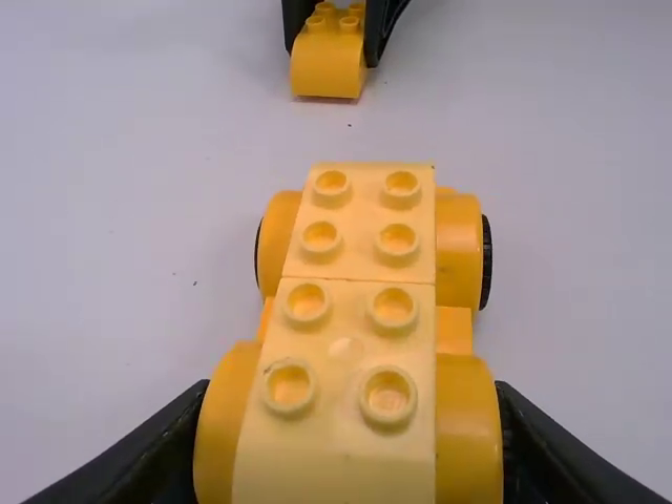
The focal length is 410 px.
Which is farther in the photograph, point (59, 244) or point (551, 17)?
point (551, 17)

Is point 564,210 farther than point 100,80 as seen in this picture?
No

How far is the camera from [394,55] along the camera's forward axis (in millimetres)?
214

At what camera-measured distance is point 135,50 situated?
24.4 centimetres

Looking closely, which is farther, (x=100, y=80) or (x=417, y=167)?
(x=100, y=80)

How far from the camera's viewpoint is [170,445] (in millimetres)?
70

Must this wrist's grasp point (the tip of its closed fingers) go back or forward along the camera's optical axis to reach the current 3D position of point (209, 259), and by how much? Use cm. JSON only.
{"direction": "forward", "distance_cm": 4.6}

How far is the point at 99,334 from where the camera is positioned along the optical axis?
12.7 cm

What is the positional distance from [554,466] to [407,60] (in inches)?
7.85

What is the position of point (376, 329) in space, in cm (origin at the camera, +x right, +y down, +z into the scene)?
(0.6, 1.3, 7.5)

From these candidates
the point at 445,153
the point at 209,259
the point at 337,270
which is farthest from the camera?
the point at 445,153

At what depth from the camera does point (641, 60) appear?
7.59 inches

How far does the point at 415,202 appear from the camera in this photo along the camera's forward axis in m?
0.094

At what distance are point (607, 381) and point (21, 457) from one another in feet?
0.506

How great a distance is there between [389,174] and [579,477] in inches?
2.75

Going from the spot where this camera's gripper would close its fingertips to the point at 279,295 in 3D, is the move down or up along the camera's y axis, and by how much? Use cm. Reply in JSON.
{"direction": "up", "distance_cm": 2.7}

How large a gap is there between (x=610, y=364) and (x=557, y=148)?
9.0 cm

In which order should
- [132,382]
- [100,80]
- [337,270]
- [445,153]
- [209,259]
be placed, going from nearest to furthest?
[337,270]
[132,382]
[209,259]
[445,153]
[100,80]

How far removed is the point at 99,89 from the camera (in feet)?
0.721

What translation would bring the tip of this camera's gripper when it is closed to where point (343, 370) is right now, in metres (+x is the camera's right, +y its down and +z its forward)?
(-0.001, -0.015, -0.023)

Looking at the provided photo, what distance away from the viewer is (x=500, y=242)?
0.136m

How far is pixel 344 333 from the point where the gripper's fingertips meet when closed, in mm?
28

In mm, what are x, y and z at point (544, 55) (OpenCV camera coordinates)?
(100, -101, 203)

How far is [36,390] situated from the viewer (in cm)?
11.7

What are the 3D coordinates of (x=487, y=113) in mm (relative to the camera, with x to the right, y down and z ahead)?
(62, -62, 177)

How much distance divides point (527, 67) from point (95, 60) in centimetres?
24.3

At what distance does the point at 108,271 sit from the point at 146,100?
11.0 centimetres
